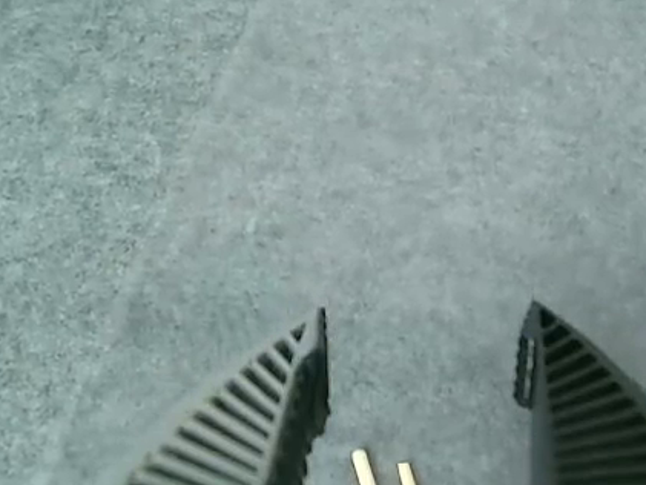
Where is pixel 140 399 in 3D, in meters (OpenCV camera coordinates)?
(-0.072, 0.062, 0.287)

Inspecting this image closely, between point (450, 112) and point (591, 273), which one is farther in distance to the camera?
point (450, 112)

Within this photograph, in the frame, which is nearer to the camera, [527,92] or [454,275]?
[454,275]

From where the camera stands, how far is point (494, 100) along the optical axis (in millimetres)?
325

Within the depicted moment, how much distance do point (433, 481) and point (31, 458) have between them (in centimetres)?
15.5

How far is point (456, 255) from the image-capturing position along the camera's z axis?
0.979ft

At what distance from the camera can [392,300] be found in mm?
294

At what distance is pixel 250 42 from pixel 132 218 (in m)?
0.105

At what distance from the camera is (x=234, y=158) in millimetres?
323

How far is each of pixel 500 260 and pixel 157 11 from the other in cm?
21.2

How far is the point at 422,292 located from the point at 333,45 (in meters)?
0.134

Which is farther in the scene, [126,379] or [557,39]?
[557,39]

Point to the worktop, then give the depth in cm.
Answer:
(510, 126), 31.9 cm

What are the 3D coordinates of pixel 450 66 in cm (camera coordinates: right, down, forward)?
(6.2, -8.6, 33.3)

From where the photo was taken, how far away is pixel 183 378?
28.9 centimetres

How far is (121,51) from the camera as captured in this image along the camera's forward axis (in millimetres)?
349

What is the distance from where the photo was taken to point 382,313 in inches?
11.49

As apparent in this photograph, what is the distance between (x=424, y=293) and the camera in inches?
11.55
